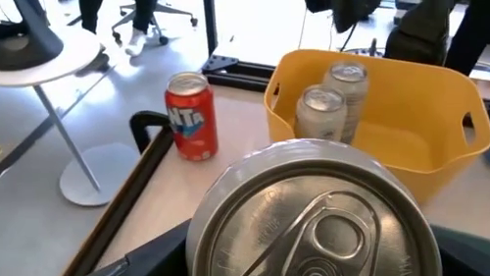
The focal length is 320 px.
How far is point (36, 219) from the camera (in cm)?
150.3
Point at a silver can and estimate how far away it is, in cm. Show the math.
Position in the image: (313, 256)
Edge pixels: (186, 246), (436, 246)
Size in the image = 436 - 186 = 250 px
True size: about 6.0 cm
Depth = focal length * true size / size in the image = 320 * 6.0 / 250 = 7.7 cm
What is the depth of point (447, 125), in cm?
47.9
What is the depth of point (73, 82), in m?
2.289
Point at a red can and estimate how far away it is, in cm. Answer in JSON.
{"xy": [189, 96], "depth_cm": 41.5}
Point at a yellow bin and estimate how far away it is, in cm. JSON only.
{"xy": [421, 97], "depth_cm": 50.1}
